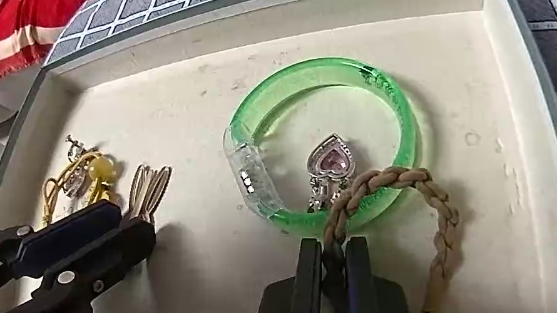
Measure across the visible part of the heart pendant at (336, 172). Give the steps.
True size: about 1.7 cm
Edge pixels: (308, 173), (355, 172)
Apparent size = sqrt((355 - 308)^2 + (173 - 172)^2) = 47 px
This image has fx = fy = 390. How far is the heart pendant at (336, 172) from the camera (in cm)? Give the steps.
Depth = focal length * true size / apparent size = 390 * 1.7 / 47 = 14.1 cm
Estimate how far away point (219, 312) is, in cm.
13.4
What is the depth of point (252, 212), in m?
0.152
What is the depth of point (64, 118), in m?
0.227
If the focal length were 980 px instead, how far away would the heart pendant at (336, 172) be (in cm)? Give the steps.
Depth = focal length * true size / apparent size = 980 * 1.7 / 47 = 35.4 cm
